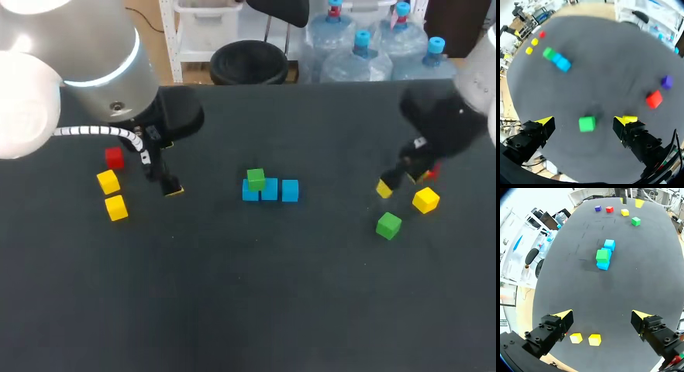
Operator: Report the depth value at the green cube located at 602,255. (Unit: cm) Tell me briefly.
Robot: Looking through the camera, the green cube located at 602,255 is about 21.1 cm away.
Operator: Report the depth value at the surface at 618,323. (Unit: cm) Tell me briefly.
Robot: Looking through the camera, the surface at 618,323 is about 21.0 cm away.
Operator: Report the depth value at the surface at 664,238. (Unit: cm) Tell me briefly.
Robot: Looking through the camera, the surface at 664,238 is about 20.4 cm away.
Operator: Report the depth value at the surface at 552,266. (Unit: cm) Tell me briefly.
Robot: Looking through the camera, the surface at 552,266 is about 35.3 cm away.
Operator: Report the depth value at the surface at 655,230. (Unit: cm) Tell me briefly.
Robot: Looking through the camera, the surface at 655,230 is about 22.4 cm away.
